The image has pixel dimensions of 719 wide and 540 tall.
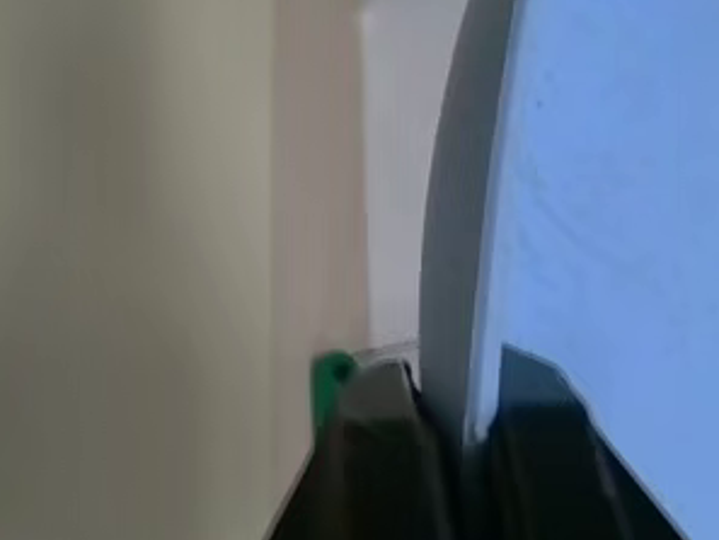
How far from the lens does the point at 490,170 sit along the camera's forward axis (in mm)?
78

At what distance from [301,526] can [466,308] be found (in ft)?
0.073

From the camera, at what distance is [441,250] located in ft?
0.279

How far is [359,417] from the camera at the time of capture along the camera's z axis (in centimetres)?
7.5

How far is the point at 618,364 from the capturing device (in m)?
0.119

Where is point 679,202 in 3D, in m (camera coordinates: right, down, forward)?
(0.043, -0.009, 0.130)

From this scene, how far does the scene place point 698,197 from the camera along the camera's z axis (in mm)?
133

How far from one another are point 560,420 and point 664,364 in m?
0.054

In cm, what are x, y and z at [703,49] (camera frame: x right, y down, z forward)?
(4.7, -3.0, 13.5)

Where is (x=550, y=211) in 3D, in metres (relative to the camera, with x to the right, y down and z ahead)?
(0.023, -0.007, 0.114)

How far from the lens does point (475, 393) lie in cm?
7.5

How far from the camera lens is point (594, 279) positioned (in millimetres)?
118

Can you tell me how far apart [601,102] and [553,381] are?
53 millimetres

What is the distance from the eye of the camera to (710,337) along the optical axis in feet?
0.428

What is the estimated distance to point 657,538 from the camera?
69mm
